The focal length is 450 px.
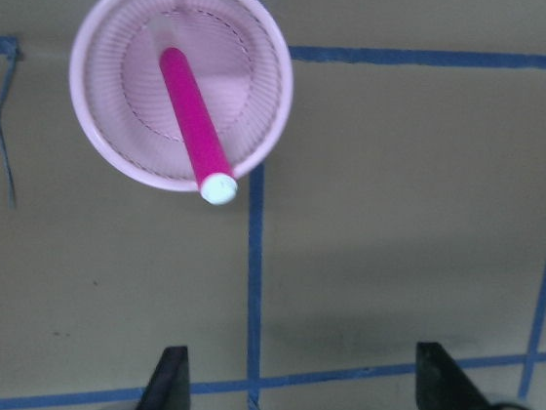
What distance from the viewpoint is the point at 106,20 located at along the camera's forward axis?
0.177m

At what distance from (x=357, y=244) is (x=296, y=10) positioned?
0.539 feet

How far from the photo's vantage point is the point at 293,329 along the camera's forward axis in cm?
34.4

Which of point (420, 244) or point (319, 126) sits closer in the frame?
point (319, 126)

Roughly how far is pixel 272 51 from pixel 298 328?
0.218 metres

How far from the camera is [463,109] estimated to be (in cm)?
31.2

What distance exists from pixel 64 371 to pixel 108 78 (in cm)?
22.1

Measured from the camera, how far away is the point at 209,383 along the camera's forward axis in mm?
347

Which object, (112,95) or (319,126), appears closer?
(112,95)

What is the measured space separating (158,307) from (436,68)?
0.820ft

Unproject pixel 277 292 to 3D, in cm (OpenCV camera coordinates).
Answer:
(0.3, 6.4, 33.2)

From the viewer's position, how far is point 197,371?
34.2cm

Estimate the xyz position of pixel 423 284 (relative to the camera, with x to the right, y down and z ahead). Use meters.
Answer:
(0.115, 0.061, 0.350)

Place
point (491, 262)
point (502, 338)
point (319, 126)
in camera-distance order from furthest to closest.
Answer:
point (502, 338) → point (491, 262) → point (319, 126)

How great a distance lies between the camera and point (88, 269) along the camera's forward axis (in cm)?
30.4

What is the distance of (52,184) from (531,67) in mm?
327

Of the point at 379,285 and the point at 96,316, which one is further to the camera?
the point at 379,285

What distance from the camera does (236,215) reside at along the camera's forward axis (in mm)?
309

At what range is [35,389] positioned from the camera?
1.066 feet

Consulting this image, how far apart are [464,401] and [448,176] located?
0.773 feet

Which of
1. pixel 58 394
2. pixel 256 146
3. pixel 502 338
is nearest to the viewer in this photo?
pixel 256 146

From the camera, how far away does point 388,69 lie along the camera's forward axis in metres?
0.295

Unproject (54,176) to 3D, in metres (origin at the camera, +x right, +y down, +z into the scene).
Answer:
(-0.137, -0.018, 0.282)
